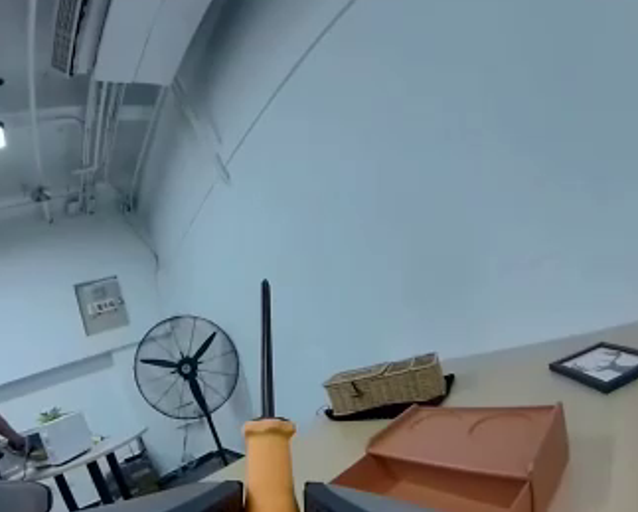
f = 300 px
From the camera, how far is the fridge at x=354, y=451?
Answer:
The camera can't see the fridge from here.
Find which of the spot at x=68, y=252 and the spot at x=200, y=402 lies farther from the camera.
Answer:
the spot at x=68, y=252
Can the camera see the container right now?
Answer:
yes
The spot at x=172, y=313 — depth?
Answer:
~292 cm
